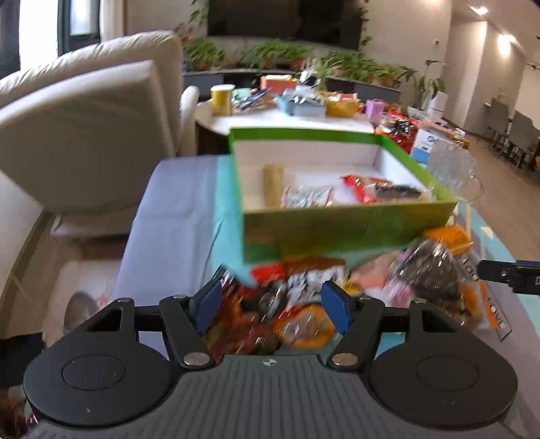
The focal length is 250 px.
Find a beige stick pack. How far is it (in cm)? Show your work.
Pixel: (273, 182)
Opposite edges: (263, 186), (284, 186)
Span in the image = 284 - 263 = 21 px
True span ≈ 2.8 cm
Distance = focal length · true span / span in the image = 250 · 2.8 / 21 = 33.3 cm
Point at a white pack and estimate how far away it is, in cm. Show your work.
Pixel: (307, 198)
Opposite edges: (283, 198), (333, 194)
Span in the image = √((333 - 283)² + (198 - 194)²) = 50 px
True span ≈ 6.3 cm
Distance = focal length · true span / span in the image = 250 · 6.3 / 50 = 31.5 cm
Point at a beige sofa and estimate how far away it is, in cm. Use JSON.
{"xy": [84, 135], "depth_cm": 41.9}
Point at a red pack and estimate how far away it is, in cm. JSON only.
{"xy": [363, 187], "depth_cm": 32.6}
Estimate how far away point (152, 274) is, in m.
0.23
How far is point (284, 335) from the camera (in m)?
0.19
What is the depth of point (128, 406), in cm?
3.9
